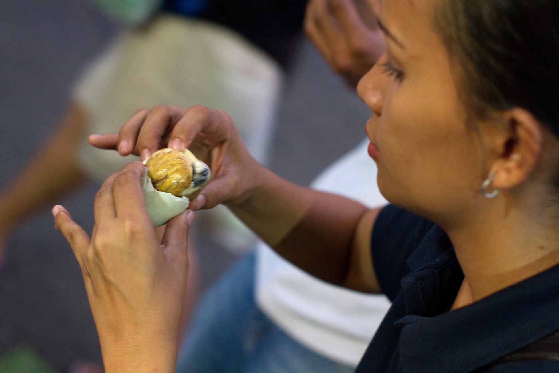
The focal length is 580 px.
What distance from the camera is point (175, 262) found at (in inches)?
26.5

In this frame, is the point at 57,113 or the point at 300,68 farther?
the point at 300,68

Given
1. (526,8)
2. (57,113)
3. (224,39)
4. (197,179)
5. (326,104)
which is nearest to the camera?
(526,8)

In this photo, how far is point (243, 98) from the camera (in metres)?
1.53

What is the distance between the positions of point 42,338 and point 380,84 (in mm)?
1519

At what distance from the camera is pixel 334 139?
2877mm

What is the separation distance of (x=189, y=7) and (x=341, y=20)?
42 cm

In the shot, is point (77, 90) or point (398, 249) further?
point (77, 90)

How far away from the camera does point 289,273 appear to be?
1.15 metres

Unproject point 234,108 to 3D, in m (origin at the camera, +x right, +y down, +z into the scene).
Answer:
(-0.12, -0.21, 1.53)

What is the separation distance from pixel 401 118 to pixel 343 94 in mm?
2574

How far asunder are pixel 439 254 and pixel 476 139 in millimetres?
222

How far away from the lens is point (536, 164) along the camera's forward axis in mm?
582

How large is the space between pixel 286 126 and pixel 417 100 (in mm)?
2276

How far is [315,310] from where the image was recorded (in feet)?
3.59

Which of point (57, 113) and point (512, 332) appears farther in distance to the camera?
point (57, 113)

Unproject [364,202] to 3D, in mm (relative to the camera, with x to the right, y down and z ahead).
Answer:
(169, 31, 1155)

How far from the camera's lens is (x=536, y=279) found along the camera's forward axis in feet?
2.00

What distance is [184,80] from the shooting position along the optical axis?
1518mm

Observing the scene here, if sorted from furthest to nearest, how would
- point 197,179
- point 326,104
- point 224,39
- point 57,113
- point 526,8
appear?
point 326,104, point 57,113, point 224,39, point 197,179, point 526,8

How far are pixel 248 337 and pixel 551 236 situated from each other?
73 centimetres

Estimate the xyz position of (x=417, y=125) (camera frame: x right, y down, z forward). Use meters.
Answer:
(0.15, -0.06, 0.62)

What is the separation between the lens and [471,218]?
0.66 m
